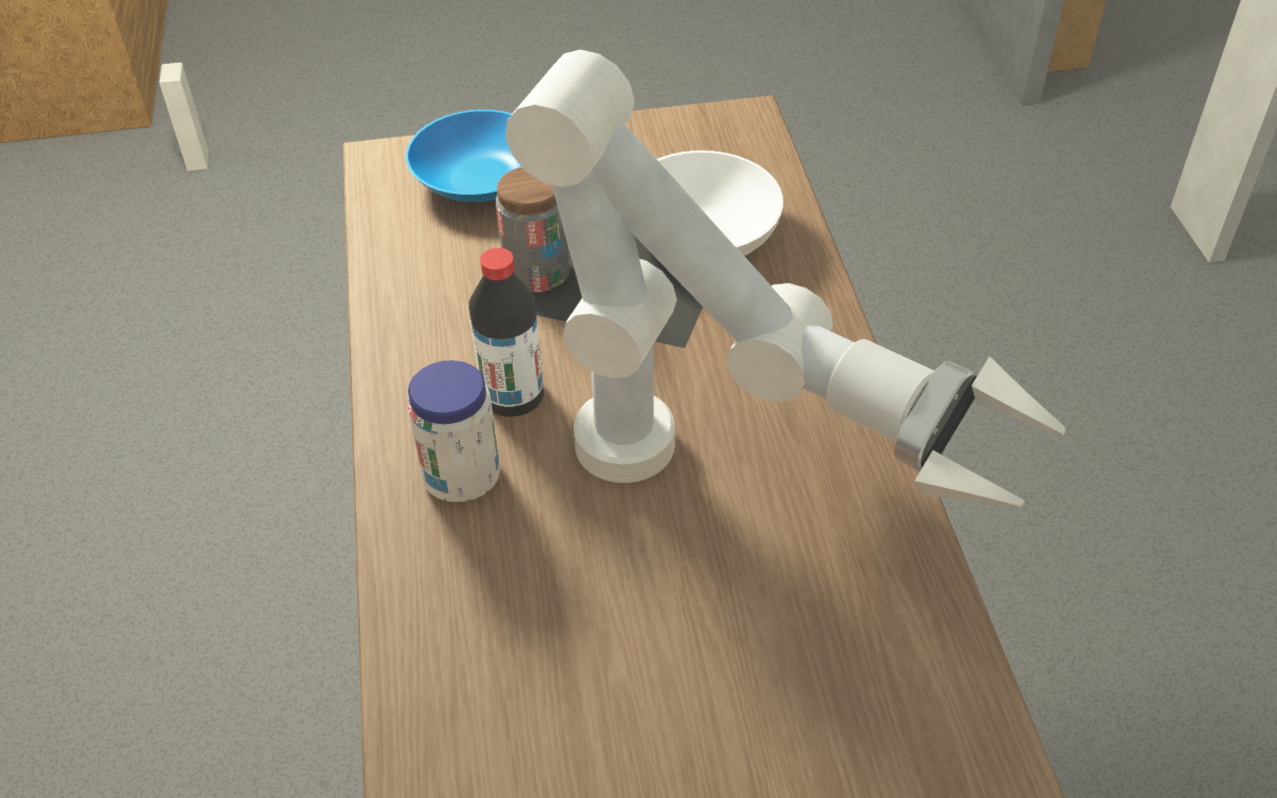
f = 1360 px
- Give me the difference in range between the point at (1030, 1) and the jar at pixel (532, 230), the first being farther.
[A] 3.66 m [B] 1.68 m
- B
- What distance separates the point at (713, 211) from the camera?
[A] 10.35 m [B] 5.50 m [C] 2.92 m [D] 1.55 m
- D
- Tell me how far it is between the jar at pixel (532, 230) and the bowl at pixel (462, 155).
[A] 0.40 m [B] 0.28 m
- B
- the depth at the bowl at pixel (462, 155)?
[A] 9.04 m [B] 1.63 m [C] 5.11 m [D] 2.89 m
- B
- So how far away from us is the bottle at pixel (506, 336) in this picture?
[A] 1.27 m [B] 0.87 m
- A
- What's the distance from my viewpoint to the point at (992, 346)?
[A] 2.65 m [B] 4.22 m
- A
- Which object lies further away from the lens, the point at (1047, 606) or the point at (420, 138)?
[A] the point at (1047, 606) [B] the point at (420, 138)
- A
